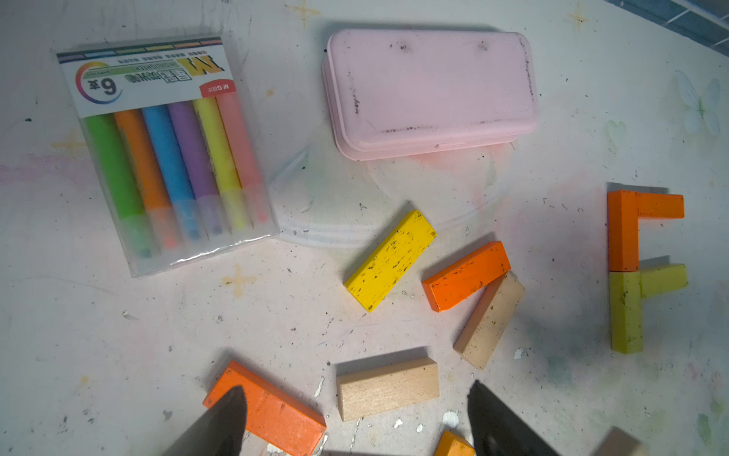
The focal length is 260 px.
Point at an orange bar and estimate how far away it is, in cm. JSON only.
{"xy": [621, 200], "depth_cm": 29.6}
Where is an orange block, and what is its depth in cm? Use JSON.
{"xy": [282, 420], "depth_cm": 19.0}
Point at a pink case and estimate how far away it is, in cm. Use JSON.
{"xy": [426, 91], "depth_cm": 21.0}
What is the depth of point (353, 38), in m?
0.195
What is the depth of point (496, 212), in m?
0.263
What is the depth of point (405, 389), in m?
0.217
